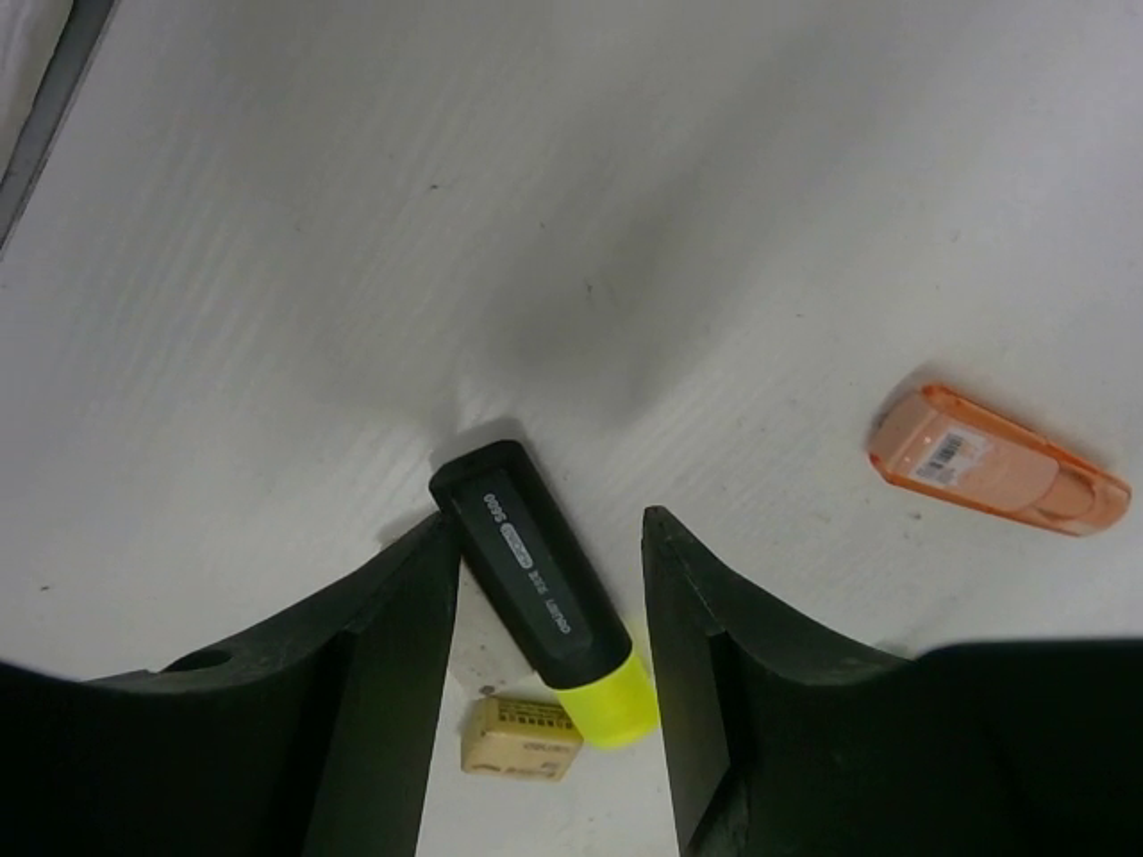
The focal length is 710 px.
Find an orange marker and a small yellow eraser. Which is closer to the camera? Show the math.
Orange marker: at (942, 447), depth ≈ 17.0 cm
Small yellow eraser: at (513, 740), depth ≈ 20.7 cm
Compare the depths: 17.0 < 20.7
Answer: orange marker
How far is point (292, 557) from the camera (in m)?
0.176
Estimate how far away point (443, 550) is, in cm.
13.2
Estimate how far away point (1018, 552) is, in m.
0.215
